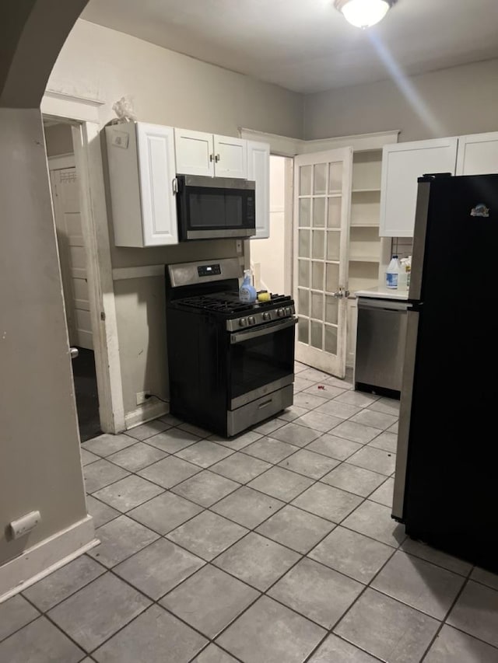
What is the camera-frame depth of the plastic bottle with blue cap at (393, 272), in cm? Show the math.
Edges: (394, 255), (390, 289)
Physical size across the view ≈ 28.7 cm
Apparent size = √((394 - 390)² + (289 - 255)²) = 34 px
Focal length ≈ 470 px
Depth = focal length · physical size / apparent size = 470 · 28.7 / 34 = 396.7 cm
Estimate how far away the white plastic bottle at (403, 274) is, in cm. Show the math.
Edges: (404, 258), (402, 290)
Physical size across the view ≈ 27.1 cm
Apparent size = √((404 - 402)² + (290 - 258)²) = 32 px
Depth = focal length · physical size / apparent size = 470 · 27.1 / 32 = 398.0 cm
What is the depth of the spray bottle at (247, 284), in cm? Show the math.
Edges: (249, 269), (249, 303)
Physical size across the view ≈ 23.4 cm
Apparent size = 303 - 269 = 34 px
Depth = focal length · physical size / apparent size = 470 · 23.4 / 34 = 323.5 cm
